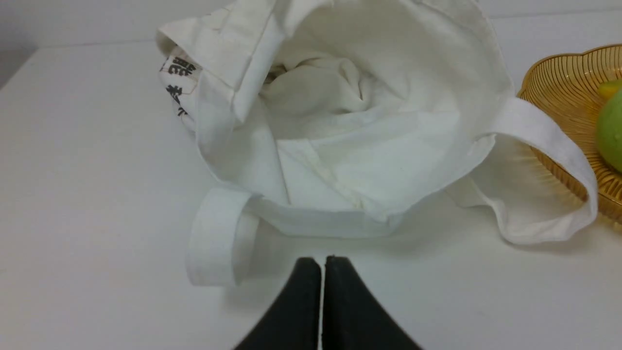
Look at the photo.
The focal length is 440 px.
Estimate the camera's range to point 195,207. Give it in inches. Leave out the unit.
Answer:
13.1
Measure how far point 214,226 and point 403,186 are from each other. Give it in inches. Leave out the unit.
Answer:
6.2
From where the camera is, is point 396,274 the more distant one compared to point 214,226? True or false?
Answer:
True.
Looking at this photo, what's the depth of point 108,25, in inches? Leave out the unit.
Answer:
21.3
What's the depth to point 63,31, in inches? Leave out the unit.
Answer:
21.3
Would you say point 151,181 sits under 7 inches away from the camera? True or false?
Answer:
False.
